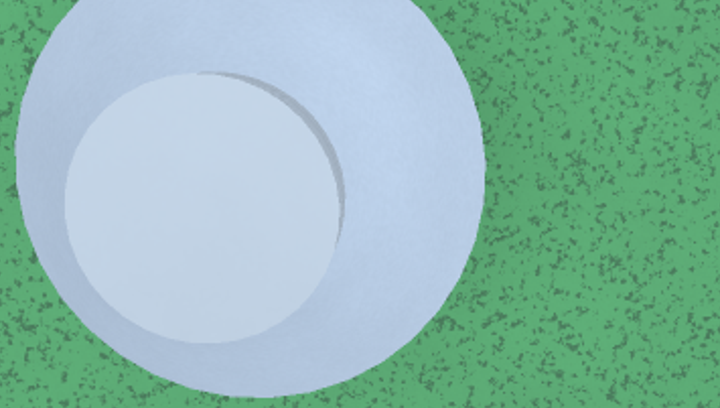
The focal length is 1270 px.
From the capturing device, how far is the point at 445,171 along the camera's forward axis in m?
0.18

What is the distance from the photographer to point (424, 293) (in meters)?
0.18

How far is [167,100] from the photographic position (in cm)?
14.2

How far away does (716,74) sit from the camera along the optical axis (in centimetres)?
28.7

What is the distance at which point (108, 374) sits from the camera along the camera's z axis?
301 mm

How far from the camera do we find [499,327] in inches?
11.66

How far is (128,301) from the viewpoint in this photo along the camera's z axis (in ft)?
0.47

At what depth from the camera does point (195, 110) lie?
14.2 centimetres

